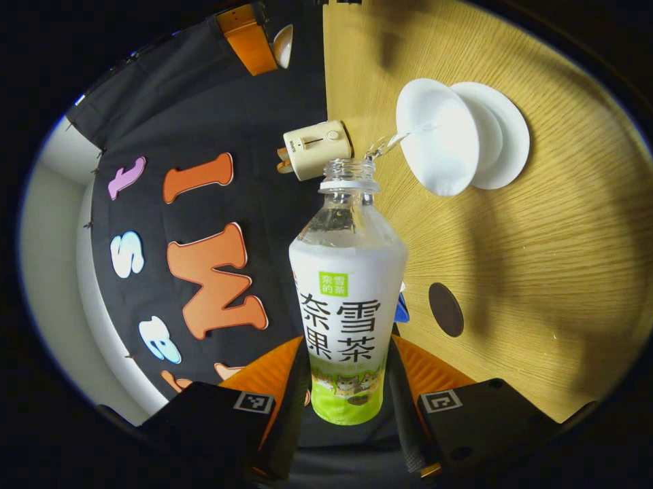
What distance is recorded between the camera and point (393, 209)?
34.4 cm

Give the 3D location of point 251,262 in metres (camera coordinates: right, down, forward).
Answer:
(-0.197, 0.053, 0.545)

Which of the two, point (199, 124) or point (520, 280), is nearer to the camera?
point (520, 280)

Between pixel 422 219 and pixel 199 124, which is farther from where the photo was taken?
pixel 199 124

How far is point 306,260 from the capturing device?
0.089 m

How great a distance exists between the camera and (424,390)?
7.1 cm

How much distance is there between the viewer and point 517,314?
0.122m

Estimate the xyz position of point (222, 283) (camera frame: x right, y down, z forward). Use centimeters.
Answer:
(-28.4, 11.8, 53.3)

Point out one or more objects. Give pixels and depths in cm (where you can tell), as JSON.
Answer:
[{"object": "coaster", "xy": [445, 309], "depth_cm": 25.3}, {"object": "water bottle", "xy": [347, 271]}, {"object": "white teacup", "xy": [440, 136]}]

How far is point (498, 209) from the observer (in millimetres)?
128

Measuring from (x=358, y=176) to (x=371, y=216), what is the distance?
0.072 feet

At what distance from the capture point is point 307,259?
8.9 cm

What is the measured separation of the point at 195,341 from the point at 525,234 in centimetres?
72.3

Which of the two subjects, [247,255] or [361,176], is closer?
[361,176]

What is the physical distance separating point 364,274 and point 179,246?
0.626 meters

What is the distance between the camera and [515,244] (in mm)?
118

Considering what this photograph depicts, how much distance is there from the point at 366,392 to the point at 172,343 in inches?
26.56

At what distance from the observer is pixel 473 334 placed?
19.4cm
